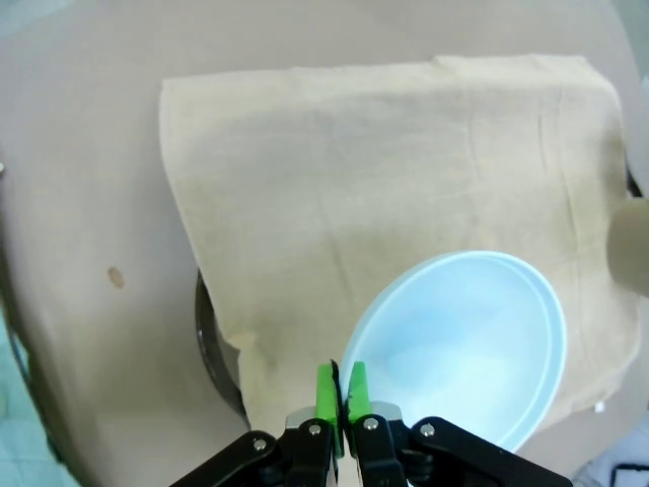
[INFO] the spot at pixel (80, 268) z distance from camera (cm): 21.6
[INFO] d(the spot at pixel (491, 64), the spot at pixel (231, 84)) (cm): 22.4
[INFO] the spot at pixel (276, 395) depth (from camera) (cm): 23.7
[INFO] the spot at pixel (107, 377) depth estimate (cm): 22.7
[INFO] the spot at pixel (293, 108) observed depth (cm): 23.5
[INFO] the spot at pixel (491, 64) observed depth (cm): 27.4
[INFO] depth reading for the spot at pixel (490, 112) (cm): 26.0
